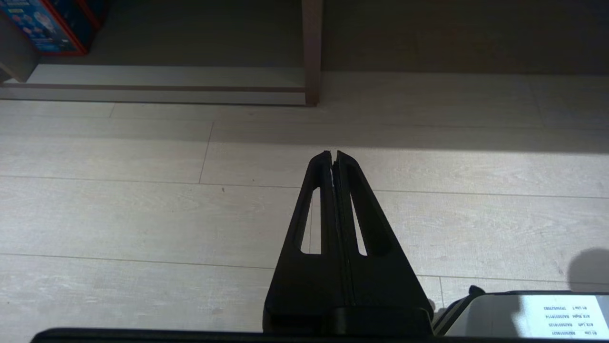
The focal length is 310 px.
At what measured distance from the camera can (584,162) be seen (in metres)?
0.771

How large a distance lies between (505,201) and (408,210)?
23.2 cm

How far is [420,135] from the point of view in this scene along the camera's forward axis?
32.36 inches

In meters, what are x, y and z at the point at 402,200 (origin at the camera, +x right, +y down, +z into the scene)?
(0.228, 0.063, 0.743)

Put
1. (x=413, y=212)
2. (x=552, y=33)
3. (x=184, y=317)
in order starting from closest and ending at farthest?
(x=184, y=317), (x=413, y=212), (x=552, y=33)

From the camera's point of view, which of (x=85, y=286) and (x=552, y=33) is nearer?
(x=85, y=286)

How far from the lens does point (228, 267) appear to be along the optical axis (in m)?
0.681

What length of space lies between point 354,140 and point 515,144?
416mm

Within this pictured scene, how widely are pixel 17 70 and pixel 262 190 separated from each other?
74.1cm

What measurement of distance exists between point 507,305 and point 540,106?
26.60 inches

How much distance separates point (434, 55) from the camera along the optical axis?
94.1cm

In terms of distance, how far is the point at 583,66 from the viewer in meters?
0.900

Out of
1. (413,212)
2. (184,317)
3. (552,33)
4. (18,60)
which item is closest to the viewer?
(184,317)

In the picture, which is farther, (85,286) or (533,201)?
(533,201)

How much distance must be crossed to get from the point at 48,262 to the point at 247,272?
45.9 cm

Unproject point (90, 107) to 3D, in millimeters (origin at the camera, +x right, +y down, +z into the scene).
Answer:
(-631, -192, 893)

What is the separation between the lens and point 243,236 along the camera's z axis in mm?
714

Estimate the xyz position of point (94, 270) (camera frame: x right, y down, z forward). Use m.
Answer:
(-0.476, 0.216, 0.686)

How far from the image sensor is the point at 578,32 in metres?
0.960

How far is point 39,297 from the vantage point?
663mm

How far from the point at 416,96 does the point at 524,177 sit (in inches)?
13.35

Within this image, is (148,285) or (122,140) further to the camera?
(122,140)

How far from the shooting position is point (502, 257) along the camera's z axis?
677mm
